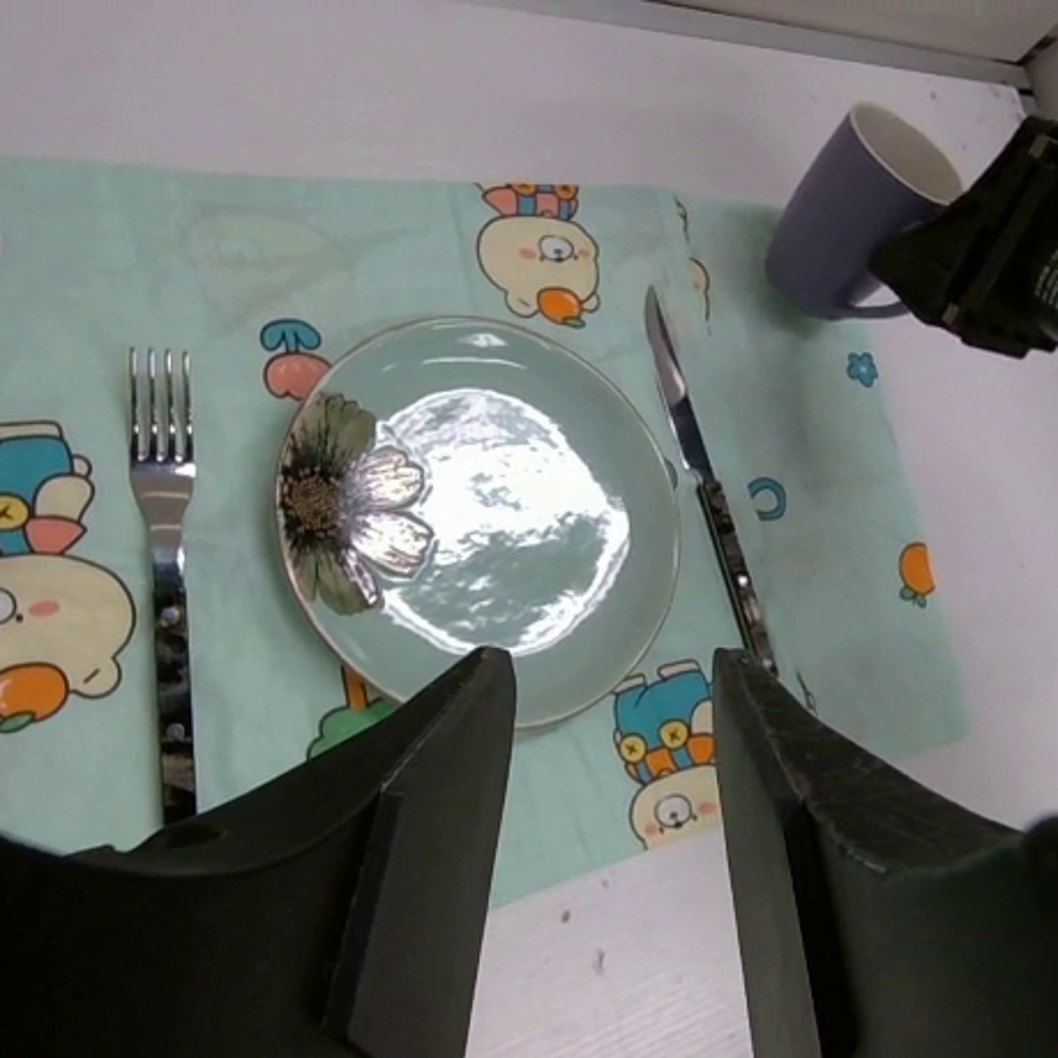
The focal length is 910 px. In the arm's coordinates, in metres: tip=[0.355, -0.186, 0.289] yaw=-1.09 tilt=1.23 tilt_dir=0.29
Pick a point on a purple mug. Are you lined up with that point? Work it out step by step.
Purple mug: at (879, 178)
Spot straight below the gripper: (327, 770)
Gap right in the picture ≈ 0.229 m
Gap up in the picture ≈ 0.302 m
Picture right, in the arm's axes = (cos(yaw), sin(yaw)) = (cos(-1.09), sin(-1.09)) = (0.462, -0.887)
Picture up, in the arm's axes = (-sin(yaw), cos(yaw)) = (0.887, 0.462)
Move = gap right × picture right + gap up × picture up = 0.229 × (0.462, -0.887) + 0.302 × (0.887, 0.462) = (0.374, -0.064) m
Target = tip + move = (0.355, -0.186) + (0.374, -0.064) = (0.729, -0.250) m
Distance to move = √(0.374² + (-0.064)²) = 0.379 m
Lined up (within 0.02 m)? 0.379 ≥ 0.02, so no
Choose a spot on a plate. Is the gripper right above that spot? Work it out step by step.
Plate: at (475, 489)
Spot straight below the gripper: (327, 770)
Gap right in the picture ≈ 0.056 m
Gap up in the picture ≈ 0.135 m
Picture right, in the arm's axes = (cos(yaw), sin(yaw)) = (cos(-1.09), sin(-1.09)) = (0.462, -0.887)
Picture up, in the arm's axes = (-sin(yaw), cos(yaw)) = (0.887, 0.462)
Move = gap right × picture right + gap up × picture up = 0.056 × (0.462, -0.887) + 0.135 × (0.887, 0.462) = (0.146, 0.013) m
Target = tip + move = (0.355, -0.186) + (0.146, 0.013) = (0.501, -0.173) m
Distance to move = √(0.146² + 0.013²) = 0.147 m
Lined up (within 0.02 m)? 0.147 ≥ 0.02, so no
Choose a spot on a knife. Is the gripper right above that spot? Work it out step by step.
Knife: at (669, 374)
Spot straight below the gripper: (327, 770)
Gap right in the picture ≈ 0.165 m
Gap up in the picture ≈ 0.225 m
Picture right, in the arm's axes = (cos(yaw), sin(yaw)) = (cos(-1.09), sin(-1.09)) = (0.462, -0.887)
Picture up, in the arm's axes = (-sin(yaw), cos(yaw)) = (0.887, 0.462)
Move = gap right × picture right + gap up × picture up = 0.165 × (0.462, -0.887) + 0.225 × (0.887, 0.462) = (0.276, -0.042) m
Target = tip + move = (0.355, -0.186) + (0.276, -0.042) = (0.631, -0.228) m
Distance to move = √(0.276² + (-0.042)²) = 0.279 m
Lined up (within 0.02 m)? 0.279 ≥ 0.02, so no
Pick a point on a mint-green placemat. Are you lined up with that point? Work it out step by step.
Mint-green placemat: at (44, 266)
Spot straight below the gripper: (327, 770)
Gap right in the picture ≈ -0.135 m
Gap up in the picture ≈ 0.201 m
Picture right, in the arm's axes = (cos(yaw), sin(yaw)) = (cos(-1.09), sin(-1.09)) = (0.462, -0.887)
Picture up, in the arm's axes = (-sin(yaw), cos(yaw)) = (0.887, 0.462)
Move = gap right × picture right + gap up × picture up = -0.135 × (0.462, -0.887) + 0.201 × (0.887, 0.462) = (0.116, 0.213) m
Target = tip + move = (0.355, -0.186) + (0.116, 0.213) = (0.471, 0.027) m
Distance to move = √(0.116² + 0.213²) = 0.243 m
Lined up (within 0.02 m)? 0.243 ≥ 0.02, so no
